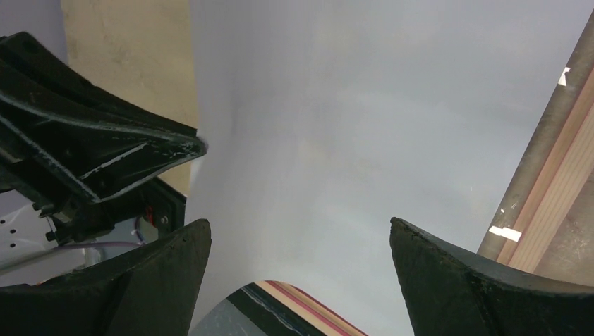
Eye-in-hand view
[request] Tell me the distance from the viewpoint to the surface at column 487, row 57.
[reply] around 0.202 m
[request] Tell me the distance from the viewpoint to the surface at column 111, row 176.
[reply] around 0.210 m
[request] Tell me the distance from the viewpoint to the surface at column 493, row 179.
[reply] around 0.217 m
